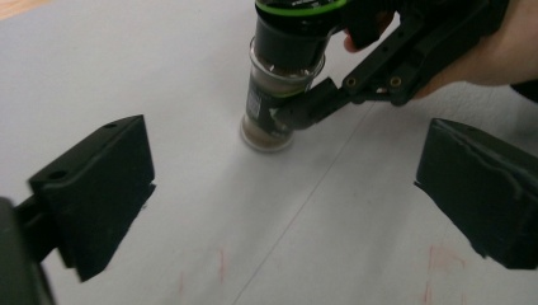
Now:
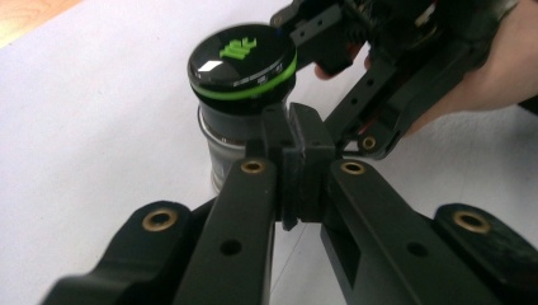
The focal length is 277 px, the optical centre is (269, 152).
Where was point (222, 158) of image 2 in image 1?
[265, 90]
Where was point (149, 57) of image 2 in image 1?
[190, 24]
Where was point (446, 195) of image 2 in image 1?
hidden
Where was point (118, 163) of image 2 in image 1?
[157, 105]
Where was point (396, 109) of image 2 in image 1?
[422, 56]
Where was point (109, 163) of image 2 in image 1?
[149, 104]
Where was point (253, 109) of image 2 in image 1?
[306, 36]
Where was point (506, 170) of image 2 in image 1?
hidden
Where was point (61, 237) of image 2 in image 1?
hidden
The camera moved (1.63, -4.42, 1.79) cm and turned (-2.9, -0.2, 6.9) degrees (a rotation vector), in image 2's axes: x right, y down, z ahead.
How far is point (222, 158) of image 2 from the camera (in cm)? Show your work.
Match in image 1: (265, 90)
Lens distortion: small
With the camera's turn undone = (265, 90) rotated by (2.9, 0.2, -6.9) degrees = (258, 76)
Disparity in y = 76 − 158 = -82 px
Pixels from centre = 76 − 152 = -76 px
Depth = (focal length × move down − pixels from centre × move ahead) ÷ disparity = (277 × (-4.42) − (-76) × 1.79) ÷ (-82) = (-1224.34 − (-136.04)) ÷ (-82) = -1088.3 ÷ (-82) = 13.3 cm
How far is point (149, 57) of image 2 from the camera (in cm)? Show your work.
Match in image 1: (190, 24)
Lens distortion: small
With the camera's turn undone = (190, 24) rotated by (2.9, 0.2, -6.9) degrees = (173, 17)
Disparity in y = 17 − 57 = -40 px
Pixels from centre = 17 − 152 = -135 px
Depth = (focal length × move down − pixels from centre × move ahead) ÷ disparity = (277 × (-4.42) − (-135) × 1.79) ÷ (-40) = (-1224.34 − (-241.65)) ÷ (-40) = -982.69 ÷ (-40) = 24.6 cm
